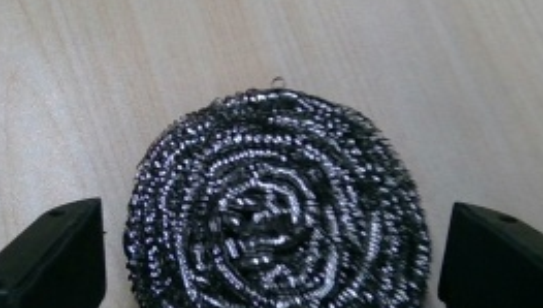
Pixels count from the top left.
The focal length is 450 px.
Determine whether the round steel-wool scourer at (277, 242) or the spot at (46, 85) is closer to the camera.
the round steel-wool scourer at (277, 242)
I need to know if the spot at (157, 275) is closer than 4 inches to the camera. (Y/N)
Y
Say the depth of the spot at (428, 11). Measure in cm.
13.4 centimetres
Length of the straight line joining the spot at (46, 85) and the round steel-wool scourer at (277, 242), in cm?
8.6 centimetres
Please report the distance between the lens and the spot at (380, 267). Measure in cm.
8.0 centimetres
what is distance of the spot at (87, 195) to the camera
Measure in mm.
115 millimetres
